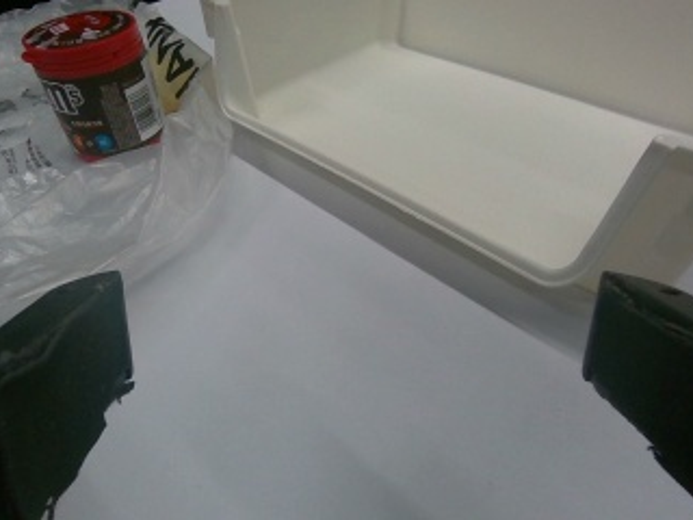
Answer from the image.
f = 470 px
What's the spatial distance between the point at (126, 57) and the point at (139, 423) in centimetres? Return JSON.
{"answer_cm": 20.3}

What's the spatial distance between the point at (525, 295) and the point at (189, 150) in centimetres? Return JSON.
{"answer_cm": 17.0}

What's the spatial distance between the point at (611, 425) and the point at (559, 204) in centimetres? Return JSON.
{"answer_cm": 12.0}

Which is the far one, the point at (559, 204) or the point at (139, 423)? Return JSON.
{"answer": "point at (559, 204)"}

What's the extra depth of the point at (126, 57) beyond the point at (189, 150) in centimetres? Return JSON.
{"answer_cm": 3.6}

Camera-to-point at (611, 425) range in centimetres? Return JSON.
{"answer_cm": 17.5}

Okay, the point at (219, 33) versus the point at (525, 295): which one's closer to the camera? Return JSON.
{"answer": "point at (525, 295)"}

